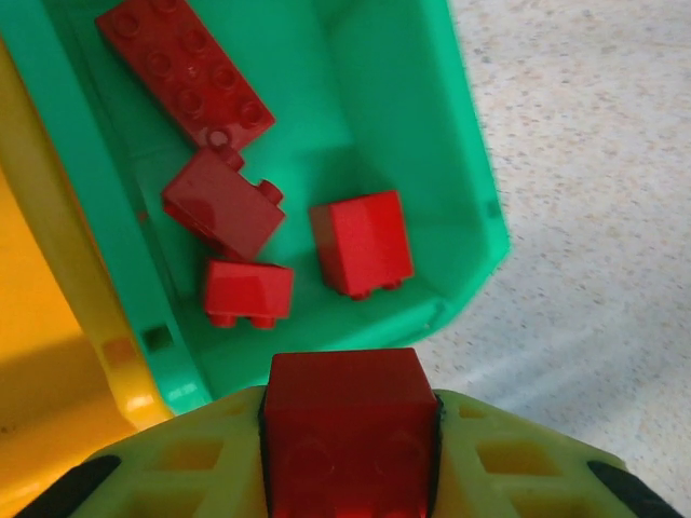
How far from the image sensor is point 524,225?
250 millimetres

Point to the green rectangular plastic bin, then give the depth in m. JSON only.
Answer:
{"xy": [475, 194], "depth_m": 0.142}

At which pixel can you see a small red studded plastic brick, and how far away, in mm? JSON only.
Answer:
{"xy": [348, 426], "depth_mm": 72}

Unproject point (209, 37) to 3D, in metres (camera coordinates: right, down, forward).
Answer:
(-0.052, -0.084, 0.159)

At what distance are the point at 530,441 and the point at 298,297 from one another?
0.142 metres

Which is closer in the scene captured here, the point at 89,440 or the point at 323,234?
the point at 89,440

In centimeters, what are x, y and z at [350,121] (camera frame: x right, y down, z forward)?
(0.2, -6.4, 19.7)

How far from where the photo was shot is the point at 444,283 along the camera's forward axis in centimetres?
17.4

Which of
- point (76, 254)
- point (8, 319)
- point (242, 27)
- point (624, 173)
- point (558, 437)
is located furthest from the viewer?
point (624, 173)

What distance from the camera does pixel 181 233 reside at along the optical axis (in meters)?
0.177

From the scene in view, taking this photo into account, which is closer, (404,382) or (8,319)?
(404,382)

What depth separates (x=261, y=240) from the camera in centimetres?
12.6

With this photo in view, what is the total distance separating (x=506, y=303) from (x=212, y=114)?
0.627 feet

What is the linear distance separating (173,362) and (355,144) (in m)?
0.131

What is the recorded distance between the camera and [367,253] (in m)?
0.176

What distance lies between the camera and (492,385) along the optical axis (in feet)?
0.823

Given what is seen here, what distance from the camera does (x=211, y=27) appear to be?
176 mm

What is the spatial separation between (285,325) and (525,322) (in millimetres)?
154

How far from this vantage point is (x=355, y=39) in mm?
168
